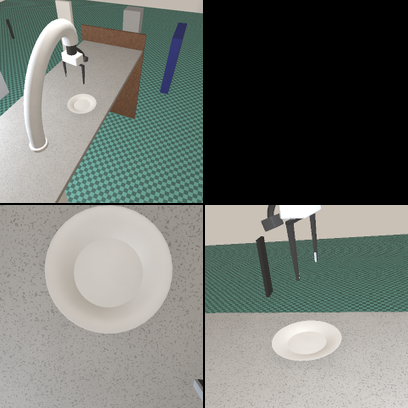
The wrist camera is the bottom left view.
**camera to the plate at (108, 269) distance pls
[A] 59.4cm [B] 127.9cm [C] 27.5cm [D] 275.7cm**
[C] 27.5cm

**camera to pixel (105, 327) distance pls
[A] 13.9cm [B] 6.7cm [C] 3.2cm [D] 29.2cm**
[D] 29.2cm

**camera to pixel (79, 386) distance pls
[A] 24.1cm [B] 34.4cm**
[B] 34.4cm

